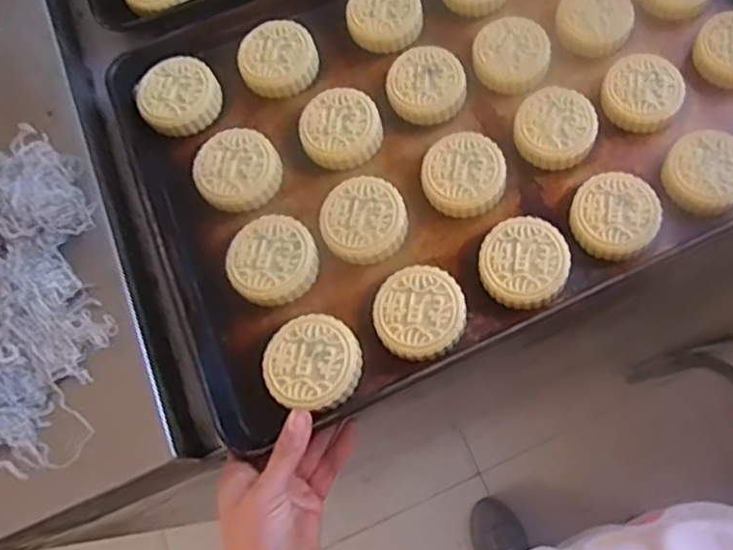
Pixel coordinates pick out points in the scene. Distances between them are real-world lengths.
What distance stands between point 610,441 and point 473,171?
42.11 inches

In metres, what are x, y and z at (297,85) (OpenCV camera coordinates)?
(-0.061, -0.176, 0.622)

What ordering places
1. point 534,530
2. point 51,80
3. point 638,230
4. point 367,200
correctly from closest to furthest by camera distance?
point 638,230 → point 367,200 → point 51,80 → point 534,530

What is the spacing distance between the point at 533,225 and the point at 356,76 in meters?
0.236

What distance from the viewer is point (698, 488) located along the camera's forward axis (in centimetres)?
136.7

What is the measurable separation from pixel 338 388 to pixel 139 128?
29.8cm

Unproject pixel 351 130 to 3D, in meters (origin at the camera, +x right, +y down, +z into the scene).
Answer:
(-0.011, -0.126, 0.582)

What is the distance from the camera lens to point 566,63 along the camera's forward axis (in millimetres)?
595

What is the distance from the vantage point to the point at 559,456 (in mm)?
1389

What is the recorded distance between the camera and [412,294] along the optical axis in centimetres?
52.0

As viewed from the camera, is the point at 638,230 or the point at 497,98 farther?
the point at 497,98

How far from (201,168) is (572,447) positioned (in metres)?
1.093

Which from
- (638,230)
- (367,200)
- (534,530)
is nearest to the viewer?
(638,230)

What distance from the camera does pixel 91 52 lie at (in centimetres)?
71.2

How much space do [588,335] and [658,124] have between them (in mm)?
965

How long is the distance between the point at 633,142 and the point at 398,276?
24.2 cm

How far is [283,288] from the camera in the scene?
1.800 feet

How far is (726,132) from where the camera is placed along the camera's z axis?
526 mm

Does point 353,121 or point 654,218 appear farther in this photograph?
point 353,121

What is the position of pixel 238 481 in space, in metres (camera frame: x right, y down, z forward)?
(-0.084, 0.140, 0.487)

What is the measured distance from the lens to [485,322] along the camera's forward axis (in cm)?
53.1

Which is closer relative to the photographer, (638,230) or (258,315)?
(638,230)

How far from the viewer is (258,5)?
0.657 meters
